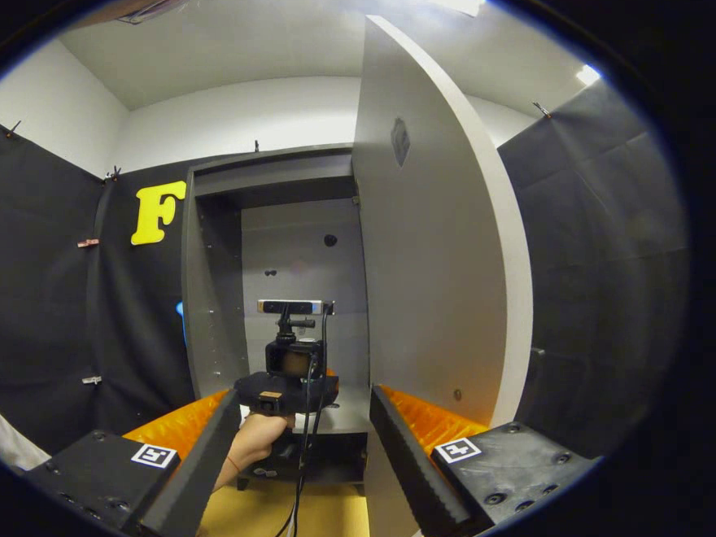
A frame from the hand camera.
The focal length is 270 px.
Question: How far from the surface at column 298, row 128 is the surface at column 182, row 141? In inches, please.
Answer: Roughly 22.3 in.

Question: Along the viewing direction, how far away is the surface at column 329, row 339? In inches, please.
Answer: Its depth is about 27.0 in.

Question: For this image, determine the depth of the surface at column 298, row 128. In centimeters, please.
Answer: Roughly 103.8 cm.

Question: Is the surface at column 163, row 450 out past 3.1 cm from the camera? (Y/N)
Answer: Y.

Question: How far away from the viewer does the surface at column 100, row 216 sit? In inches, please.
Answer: Approximately 24.8 in.

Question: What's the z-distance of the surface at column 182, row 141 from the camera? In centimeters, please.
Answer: The camera is 89.0 cm from the surface at column 182, row 141.

